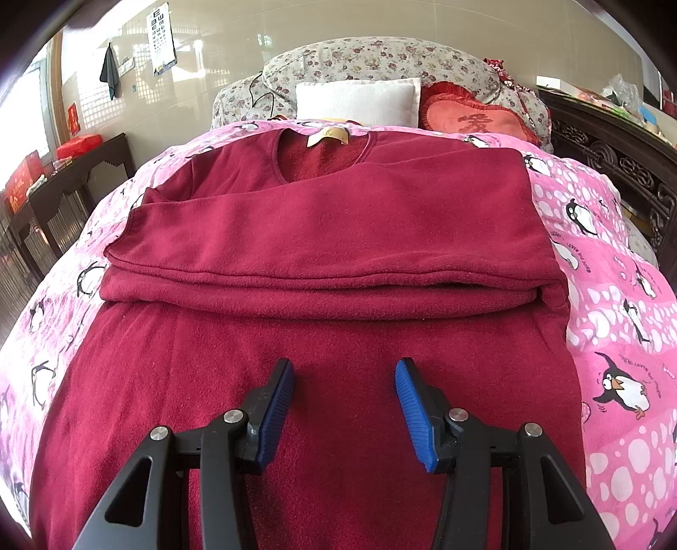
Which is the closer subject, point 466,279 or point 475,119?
point 466,279

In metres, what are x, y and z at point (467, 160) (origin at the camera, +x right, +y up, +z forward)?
(0.108, 0.119, 0.180)

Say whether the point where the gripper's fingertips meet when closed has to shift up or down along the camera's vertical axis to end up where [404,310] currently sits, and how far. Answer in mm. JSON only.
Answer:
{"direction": "up", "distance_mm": 31}

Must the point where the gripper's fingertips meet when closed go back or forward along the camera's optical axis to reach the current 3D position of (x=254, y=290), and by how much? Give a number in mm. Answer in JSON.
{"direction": "forward", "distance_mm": 28}

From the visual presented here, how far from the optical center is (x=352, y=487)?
0.280 ft

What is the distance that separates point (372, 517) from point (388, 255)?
0.443 ft

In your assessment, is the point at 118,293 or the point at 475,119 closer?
the point at 118,293

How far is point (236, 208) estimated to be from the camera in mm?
209

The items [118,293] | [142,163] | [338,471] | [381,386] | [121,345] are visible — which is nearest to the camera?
[338,471]

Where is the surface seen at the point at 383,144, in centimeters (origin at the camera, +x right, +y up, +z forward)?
(4.2, 15.4, 22.4)

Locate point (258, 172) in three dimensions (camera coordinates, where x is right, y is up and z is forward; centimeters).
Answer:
(-8.6, 13.4, 24.1)

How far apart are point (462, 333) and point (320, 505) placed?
106 mm

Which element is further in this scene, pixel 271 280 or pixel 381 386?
pixel 271 280

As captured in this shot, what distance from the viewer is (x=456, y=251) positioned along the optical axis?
138 millimetres

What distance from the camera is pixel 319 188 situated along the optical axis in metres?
0.205

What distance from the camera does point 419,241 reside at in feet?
0.514

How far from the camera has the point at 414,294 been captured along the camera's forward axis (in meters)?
0.134

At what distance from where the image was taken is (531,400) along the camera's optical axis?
0.306 feet

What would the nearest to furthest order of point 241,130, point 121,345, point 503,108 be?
point 121,345, point 241,130, point 503,108

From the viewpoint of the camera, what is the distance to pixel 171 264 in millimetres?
172

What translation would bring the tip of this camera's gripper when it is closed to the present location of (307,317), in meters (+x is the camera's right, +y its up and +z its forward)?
(-0.019, 0.027, 0.011)

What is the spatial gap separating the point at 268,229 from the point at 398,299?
0.373 feet

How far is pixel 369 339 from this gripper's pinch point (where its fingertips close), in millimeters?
21

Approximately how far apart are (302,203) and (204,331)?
0.122 m

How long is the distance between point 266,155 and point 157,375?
236mm

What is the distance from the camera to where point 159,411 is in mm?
106

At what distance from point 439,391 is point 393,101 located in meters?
0.838
